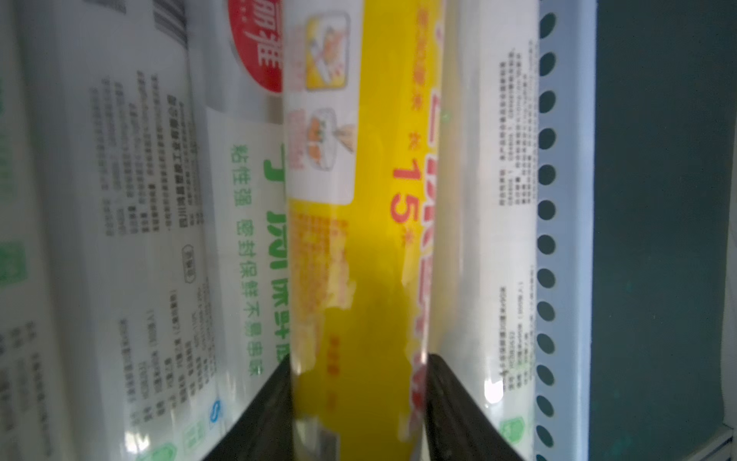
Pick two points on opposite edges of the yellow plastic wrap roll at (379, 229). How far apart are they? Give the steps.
Actual size ≈ 3.6 cm
Edge pixels: (288, 229), (433, 230)
Size in the image = √((433 - 288)² + (230 - 229)²) = 145 px
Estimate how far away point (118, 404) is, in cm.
8.4
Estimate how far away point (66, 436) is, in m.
0.077
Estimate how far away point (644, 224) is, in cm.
26.2
